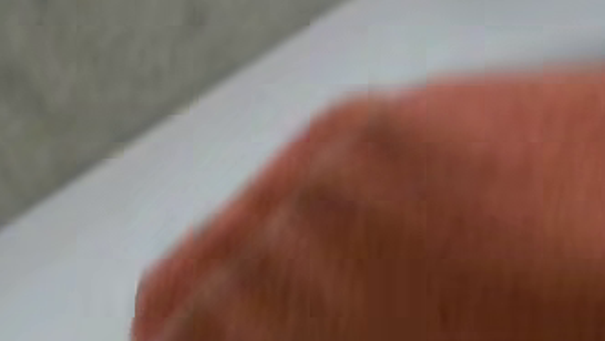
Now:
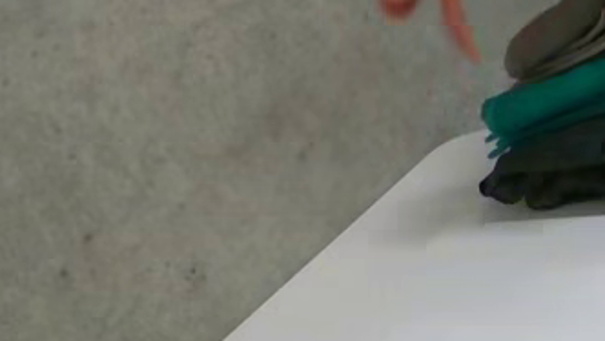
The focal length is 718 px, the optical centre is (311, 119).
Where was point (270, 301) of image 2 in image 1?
[278, 49]
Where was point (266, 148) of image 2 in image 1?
out of view
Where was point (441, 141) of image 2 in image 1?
out of view
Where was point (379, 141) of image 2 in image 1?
out of view
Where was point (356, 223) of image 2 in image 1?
out of view
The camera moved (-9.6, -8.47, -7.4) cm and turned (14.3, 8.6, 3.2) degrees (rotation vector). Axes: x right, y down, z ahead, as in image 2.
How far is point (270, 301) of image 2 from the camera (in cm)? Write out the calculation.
Same point in image 1: (278, 49)
Lens distortion: small
Corrected for the turn = (278, 49) rotated by (-14.3, -8.6, -3.2) degrees = (168, 235)
Disparity in x = 168 - 270 = -102 px
Pixels from centre = 168 - 311 = -143 px
Depth = (focal length * move right - pixels from centre * move ahead) / disparity = (718 * (-9.6) - (-143) * (-7.4)) / (-102) = (-6892.8 - 1058.2) / (-102) = -7951 / (-102) = 78.0 cm
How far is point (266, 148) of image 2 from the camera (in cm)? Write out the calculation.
Same point in image 1: out of view, so can't triangulate
Depth by eye: about 82.9 cm
